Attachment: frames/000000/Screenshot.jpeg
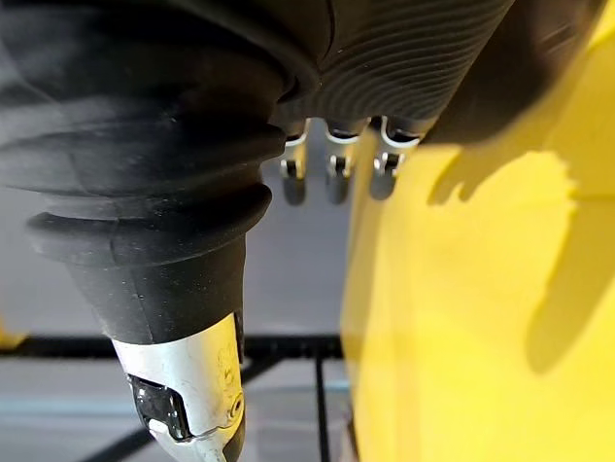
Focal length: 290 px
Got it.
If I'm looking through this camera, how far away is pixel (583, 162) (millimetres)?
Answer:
Approximately 108 millimetres.
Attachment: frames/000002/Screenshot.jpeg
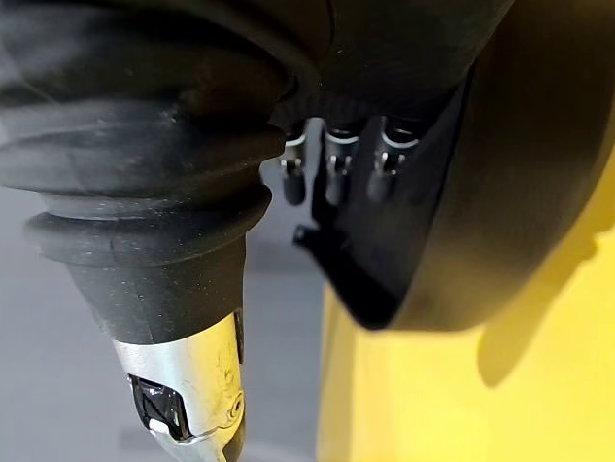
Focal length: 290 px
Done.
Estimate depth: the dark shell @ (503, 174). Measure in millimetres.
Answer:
Approximately 100 millimetres.
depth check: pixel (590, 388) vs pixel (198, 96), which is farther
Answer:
Pixel (590, 388).
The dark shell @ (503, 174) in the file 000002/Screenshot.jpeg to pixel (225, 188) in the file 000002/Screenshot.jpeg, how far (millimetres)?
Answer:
Approximately 92 millimetres.
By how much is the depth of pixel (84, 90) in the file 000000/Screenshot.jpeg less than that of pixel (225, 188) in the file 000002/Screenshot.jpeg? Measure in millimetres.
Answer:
20 millimetres.
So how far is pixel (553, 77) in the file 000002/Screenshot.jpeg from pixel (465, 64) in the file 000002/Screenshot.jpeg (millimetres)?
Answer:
Approximately 36 millimetres.
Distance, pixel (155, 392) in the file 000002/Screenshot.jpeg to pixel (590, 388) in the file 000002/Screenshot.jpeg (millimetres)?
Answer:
Approximately 168 millimetres.
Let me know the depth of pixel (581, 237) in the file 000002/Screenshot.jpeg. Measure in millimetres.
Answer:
Approximately 135 millimetres.
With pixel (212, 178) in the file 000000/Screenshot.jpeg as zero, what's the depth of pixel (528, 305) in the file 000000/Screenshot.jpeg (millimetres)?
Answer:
Approximately 73 millimetres.
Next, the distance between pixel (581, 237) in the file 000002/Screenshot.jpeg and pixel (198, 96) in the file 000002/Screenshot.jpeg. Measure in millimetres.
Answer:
Approximately 169 millimetres.
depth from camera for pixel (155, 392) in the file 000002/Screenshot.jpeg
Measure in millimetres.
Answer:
Approximately 83 millimetres.
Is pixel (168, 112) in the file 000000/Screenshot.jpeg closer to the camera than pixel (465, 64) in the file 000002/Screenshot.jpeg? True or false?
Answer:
True.
